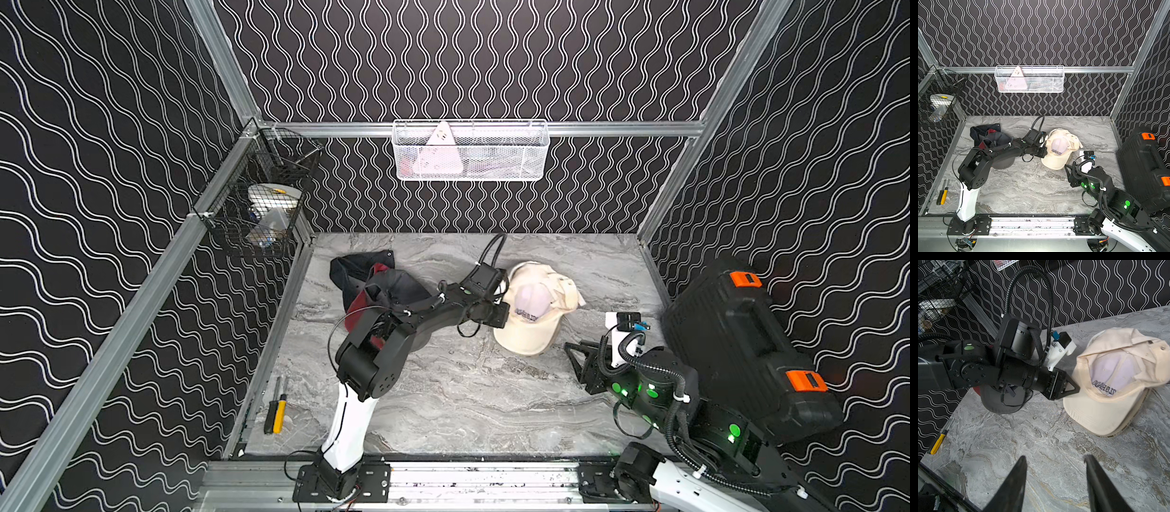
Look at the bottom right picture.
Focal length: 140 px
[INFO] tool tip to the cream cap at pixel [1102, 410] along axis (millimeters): 183
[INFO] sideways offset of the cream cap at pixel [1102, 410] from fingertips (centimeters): right 9
